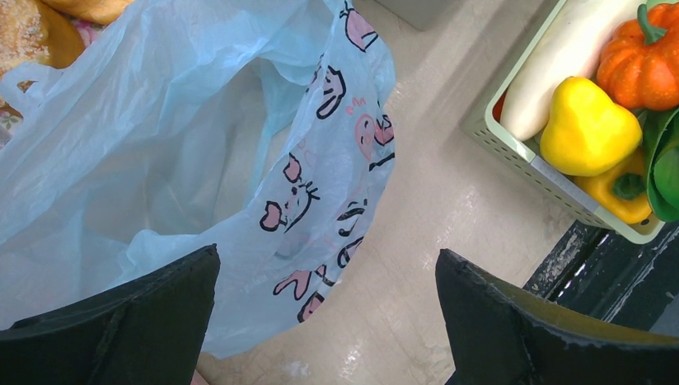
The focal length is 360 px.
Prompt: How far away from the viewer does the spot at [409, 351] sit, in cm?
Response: Looks like 40.4 centimetres.

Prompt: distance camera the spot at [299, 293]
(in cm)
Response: Looks like 30.8 centimetres.

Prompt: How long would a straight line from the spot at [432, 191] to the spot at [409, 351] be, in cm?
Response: Approximately 18.7 centimetres.

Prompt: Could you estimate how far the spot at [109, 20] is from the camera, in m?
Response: The depth is 0.367 metres.

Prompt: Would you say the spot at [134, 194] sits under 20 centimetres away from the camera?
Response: No

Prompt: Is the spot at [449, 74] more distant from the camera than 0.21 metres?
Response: Yes

